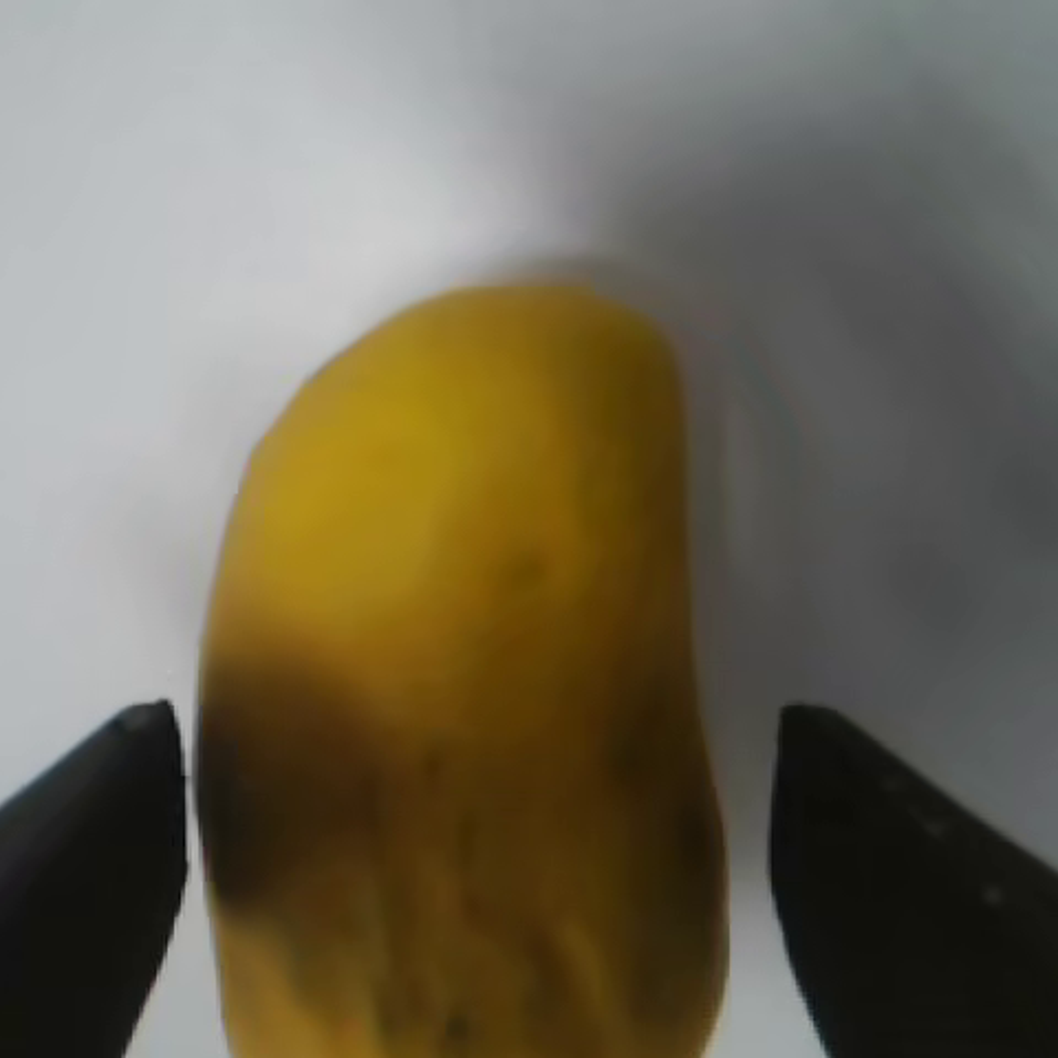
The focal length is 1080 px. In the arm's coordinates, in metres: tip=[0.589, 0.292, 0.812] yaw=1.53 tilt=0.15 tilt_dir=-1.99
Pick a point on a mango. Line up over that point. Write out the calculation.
Mango: pixel (461, 706)
Spot straight below the gripper: (474, 813)
Offset right in the picture ≈ -0.001 m
Offset up in the picture ≈ 0.017 m
Picture right, in the arm's axes = (cos(yaw), sin(yaw)) = (cos(1.53), sin(1.53)) = (0.041, 0.999)
Picture up, in the arm's axes = (-sin(yaw), cos(yaw)) = (-0.999, 0.041)
Move = offset right × picture right + offset up × picture up = -0.001 × (0.041, 0.999) + 0.017 × (-0.999, 0.041) = (-0.017, 0.000) m
Goal = tip + move = (0.589, 0.292) + (-0.017, 0.000) = (0.572, 0.292) m
Distance to move = √((-0.017)² + 0.000²) = 0.017 m
Already lined up (within 0.02 m)? 0.017 < 0.02, so yes
